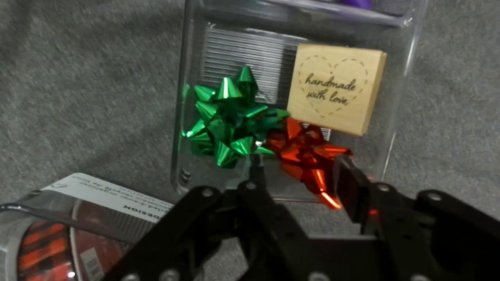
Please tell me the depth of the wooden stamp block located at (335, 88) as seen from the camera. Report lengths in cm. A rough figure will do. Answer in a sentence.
In this image, the depth of the wooden stamp block located at (335, 88) is roughly 18 cm.
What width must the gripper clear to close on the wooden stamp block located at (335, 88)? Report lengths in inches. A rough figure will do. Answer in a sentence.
The estimated width of the wooden stamp block located at (335, 88) is 2 in.
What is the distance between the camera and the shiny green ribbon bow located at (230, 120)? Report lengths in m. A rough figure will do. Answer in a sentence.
In camera coordinates, the shiny green ribbon bow located at (230, 120) has a depth of 0.18 m.
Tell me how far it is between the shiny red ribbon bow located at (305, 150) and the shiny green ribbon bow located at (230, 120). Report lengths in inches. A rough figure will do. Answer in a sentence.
The straight-line distance between the shiny red ribbon bow located at (305, 150) and the shiny green ribbon bow located at (230, 120) is 2 in.
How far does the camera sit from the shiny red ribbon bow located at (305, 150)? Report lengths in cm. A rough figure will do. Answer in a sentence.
The shiny red ribbon bow located at (305, 150) has a depth from the camera of 18 cm.
